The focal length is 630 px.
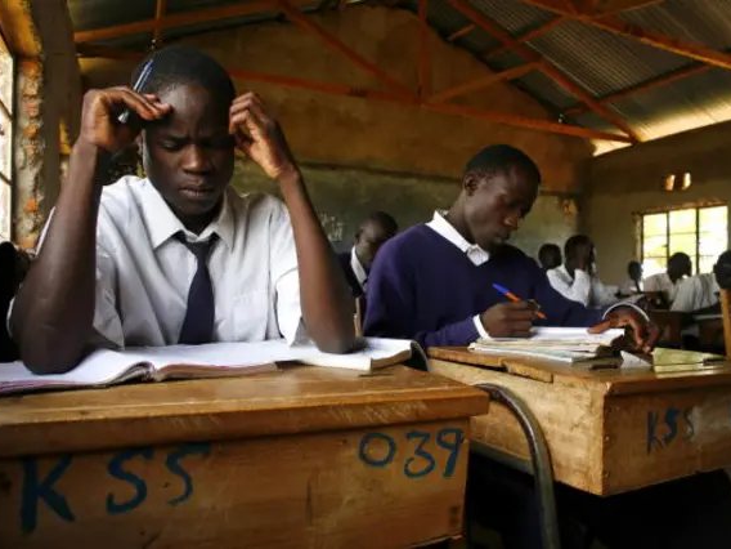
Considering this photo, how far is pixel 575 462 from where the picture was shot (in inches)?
43.0

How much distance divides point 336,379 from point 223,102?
1.81 ft

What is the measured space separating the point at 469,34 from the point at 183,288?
888 centimetres

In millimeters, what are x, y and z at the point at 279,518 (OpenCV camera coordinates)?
(-99, 281, 730)

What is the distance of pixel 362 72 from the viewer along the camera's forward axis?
349 inches

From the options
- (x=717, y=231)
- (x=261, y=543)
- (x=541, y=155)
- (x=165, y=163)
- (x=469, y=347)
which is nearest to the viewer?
(x=261, y=543)

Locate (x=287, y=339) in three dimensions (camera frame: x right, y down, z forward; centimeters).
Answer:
(-15, 12, 118)

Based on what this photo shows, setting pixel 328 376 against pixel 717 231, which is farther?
pixel 717 231

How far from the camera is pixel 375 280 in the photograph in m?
1.81

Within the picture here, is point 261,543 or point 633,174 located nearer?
point 261,543

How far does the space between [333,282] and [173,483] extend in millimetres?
519

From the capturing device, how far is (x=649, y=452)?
1.09m

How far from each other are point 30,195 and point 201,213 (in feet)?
7.51

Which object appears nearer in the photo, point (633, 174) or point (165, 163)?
point (165, 163)

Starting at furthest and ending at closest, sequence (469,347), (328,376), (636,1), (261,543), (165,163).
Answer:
(636,1) → (469,347) → (165,163) → (328,376) → (261,543)

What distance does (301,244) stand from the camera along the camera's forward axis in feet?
3.73

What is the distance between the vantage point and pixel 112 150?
3.32 feet

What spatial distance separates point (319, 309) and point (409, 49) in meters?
8.74

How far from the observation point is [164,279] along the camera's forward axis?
1.16 m

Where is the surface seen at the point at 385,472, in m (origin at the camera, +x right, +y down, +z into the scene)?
(0.02, 0.24, 0.78)

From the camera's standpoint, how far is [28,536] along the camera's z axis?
636 mm

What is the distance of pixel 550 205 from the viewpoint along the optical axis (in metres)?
9.95

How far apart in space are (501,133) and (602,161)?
1.77 metres
